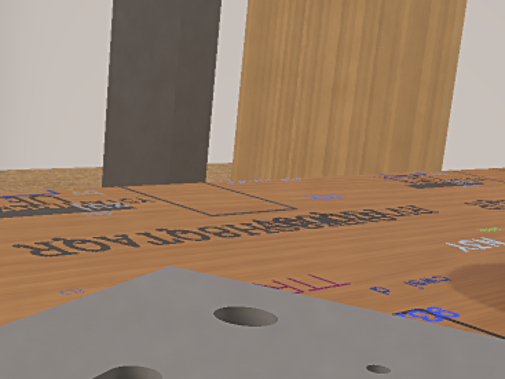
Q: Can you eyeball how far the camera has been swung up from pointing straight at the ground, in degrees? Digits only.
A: 80
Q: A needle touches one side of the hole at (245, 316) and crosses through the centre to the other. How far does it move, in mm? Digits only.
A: 21
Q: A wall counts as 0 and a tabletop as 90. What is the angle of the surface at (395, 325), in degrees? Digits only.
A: 90
